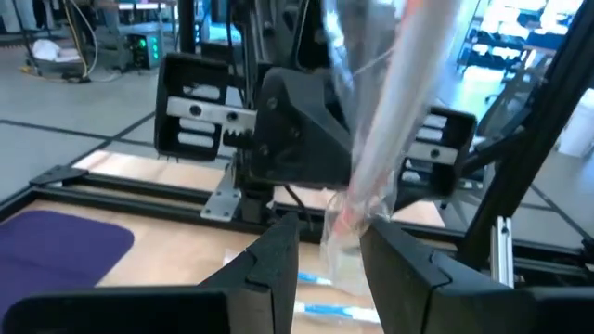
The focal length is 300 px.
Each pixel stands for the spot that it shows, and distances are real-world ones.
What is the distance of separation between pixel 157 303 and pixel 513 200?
0.488 metres

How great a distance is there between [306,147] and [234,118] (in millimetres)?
57

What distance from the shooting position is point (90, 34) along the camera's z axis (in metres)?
3.920

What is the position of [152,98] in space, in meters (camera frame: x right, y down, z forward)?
(-1.695, -0.823, 3.452)

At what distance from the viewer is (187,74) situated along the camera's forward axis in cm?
17.0

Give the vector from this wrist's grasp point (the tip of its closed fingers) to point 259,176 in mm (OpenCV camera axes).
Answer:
(-31, -16, 48)

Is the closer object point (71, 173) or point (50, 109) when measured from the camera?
point (71, 173)

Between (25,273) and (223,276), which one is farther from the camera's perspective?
(25,273)

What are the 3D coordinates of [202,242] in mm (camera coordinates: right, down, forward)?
(-147, 110, 456)

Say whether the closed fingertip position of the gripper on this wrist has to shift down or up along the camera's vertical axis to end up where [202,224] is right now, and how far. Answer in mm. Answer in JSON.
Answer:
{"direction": "down", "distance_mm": 68}

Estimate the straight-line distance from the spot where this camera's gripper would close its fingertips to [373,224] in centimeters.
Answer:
2.0

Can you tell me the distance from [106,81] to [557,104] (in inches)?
178.62

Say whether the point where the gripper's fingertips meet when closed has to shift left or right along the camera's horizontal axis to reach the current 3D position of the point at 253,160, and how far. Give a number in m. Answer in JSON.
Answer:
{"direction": "left", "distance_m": 0.034}

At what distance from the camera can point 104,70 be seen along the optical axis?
13.440 ft

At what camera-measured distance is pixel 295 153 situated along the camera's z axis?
14.5 cm

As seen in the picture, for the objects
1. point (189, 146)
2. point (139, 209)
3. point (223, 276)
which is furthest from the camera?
point (139, 209)

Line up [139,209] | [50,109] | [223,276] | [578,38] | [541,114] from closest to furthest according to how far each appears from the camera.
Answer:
[223,276], [578,38], [541,114], [139,209], [50,109]

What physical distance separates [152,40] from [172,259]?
4.848 meters

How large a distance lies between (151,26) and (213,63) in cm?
522.3

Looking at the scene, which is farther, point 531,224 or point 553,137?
point 531,224

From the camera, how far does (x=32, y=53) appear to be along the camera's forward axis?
368.3 cm

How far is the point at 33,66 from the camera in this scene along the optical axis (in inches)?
146.10

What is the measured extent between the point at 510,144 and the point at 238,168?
37.0 centimetres

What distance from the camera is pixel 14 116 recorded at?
265.4cm

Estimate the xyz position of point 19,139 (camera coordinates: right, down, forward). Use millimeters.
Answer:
(-2208, -240, 2349)

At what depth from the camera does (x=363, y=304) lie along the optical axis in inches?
15.64

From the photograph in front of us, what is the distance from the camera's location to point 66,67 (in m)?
3.756
